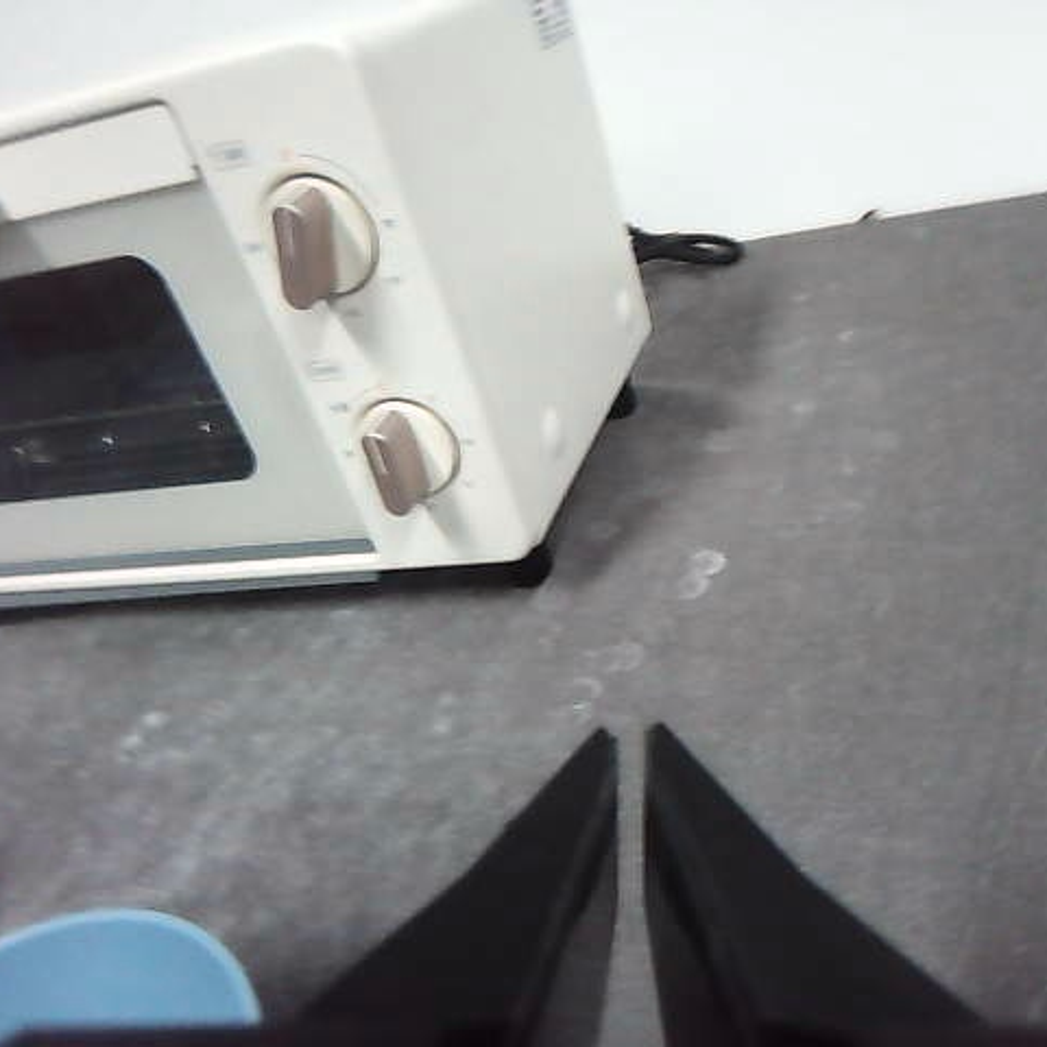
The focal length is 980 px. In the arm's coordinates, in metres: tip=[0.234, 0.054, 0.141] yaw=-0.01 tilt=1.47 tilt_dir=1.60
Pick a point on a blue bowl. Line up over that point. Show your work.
Blue bowl: at (75, 969)
Going straight down, the gripper lands: below the image
Offset right in the image ~ -0.150 m
Offset up in the image ~ 0.054 m
Image right, in the arm's axes = (cos(yaw), sin(yaw)) = (cos(-0.01), sin(-0.01)) = (1.000, -0.010)
Image up, in the arm's axes = (-sin(yaw), cos(yaw)) = (0.010, 1.000)
Move = offset right * image right + offset up * image up = -0.150 * (1.000, -0.010) + 0.054 * (0.010, 1.000) = (-0.149, 0.056) m
New position = tip + move = (0.234, 0.054) + (-0.149, 0.056) = (0.085, 0.110) m
Length of the move = sqrt((-0.149)**2 + 0.056**2) = 0.159 m
Lined up to begin with (within 0.02 m)? 0.159 >= 0.02, so no
